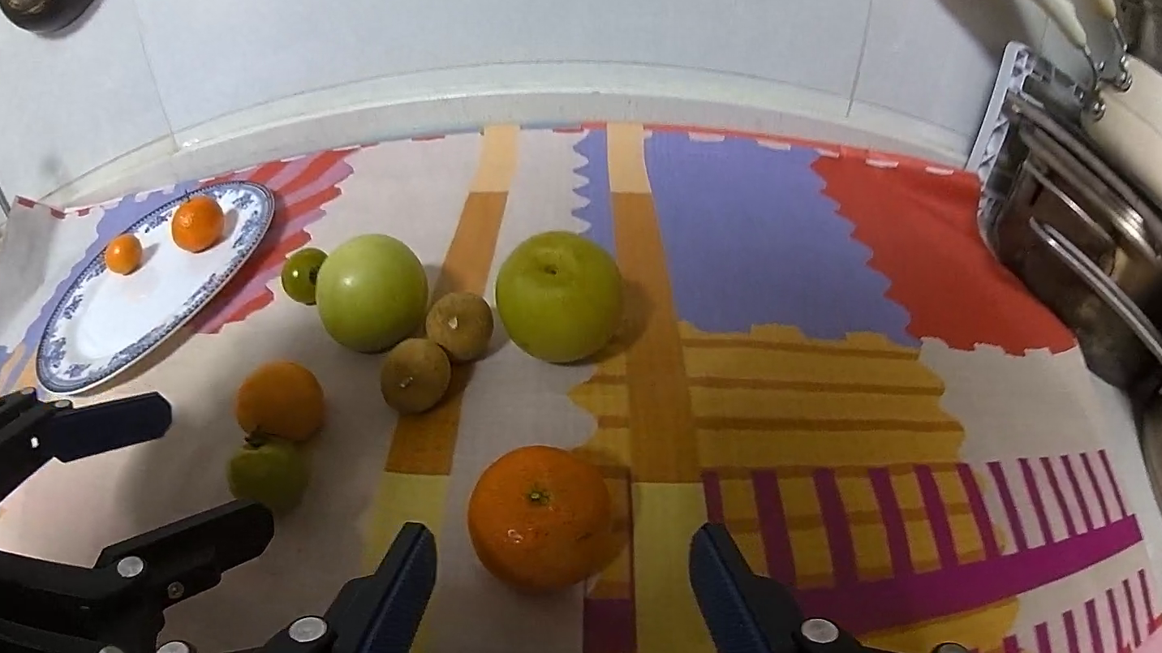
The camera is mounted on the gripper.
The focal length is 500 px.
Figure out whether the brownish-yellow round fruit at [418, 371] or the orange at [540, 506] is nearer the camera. orange
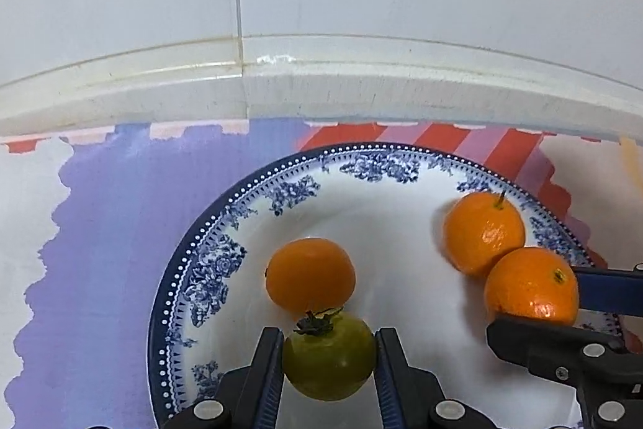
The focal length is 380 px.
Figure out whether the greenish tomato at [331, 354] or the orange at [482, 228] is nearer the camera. greenish tomato
